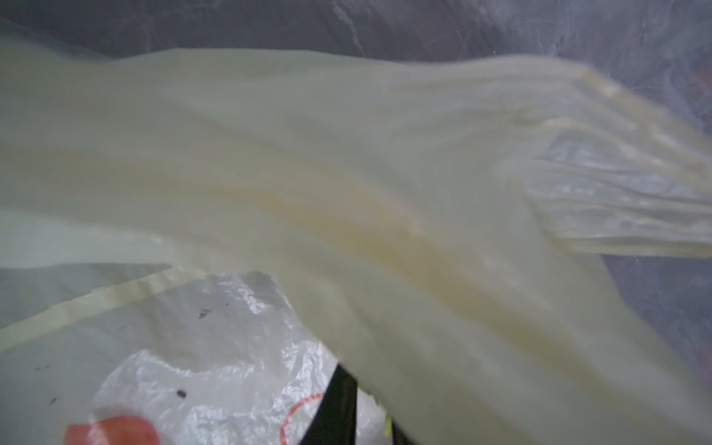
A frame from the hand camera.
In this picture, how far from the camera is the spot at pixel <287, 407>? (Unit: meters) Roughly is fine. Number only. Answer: 0.13
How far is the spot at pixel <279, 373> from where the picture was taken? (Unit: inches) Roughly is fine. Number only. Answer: 5
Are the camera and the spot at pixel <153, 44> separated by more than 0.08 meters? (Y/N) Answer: Y
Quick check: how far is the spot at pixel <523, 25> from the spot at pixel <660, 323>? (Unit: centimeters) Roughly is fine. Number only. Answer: 26
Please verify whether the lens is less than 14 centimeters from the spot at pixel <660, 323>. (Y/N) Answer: N
